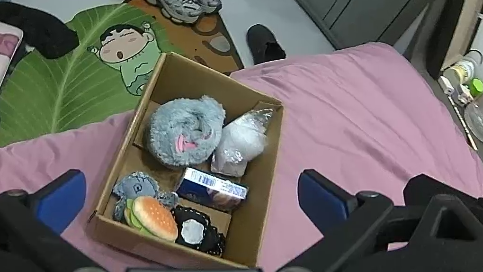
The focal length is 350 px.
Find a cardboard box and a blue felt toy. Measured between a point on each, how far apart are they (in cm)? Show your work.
Cardboard box: at (176, 76), depth ~ 39.2 cm
Blue felt toy: at (184, 127), depth ~ 37.3 cm
Gap in the image plane ~ 5.6 cm
Depth gap = 39.2 - 37.3 = 1.9 cm
Total distance = sqrt(gap in the image plane**2 + depth gap**2) = sqrt(5.6**2 + 1.9**2) = 5.9 cm
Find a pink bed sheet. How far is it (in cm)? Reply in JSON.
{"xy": [363, 121], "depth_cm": 52.7}
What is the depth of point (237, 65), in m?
1.174
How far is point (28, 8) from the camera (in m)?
0.997
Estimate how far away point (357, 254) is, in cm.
6.8
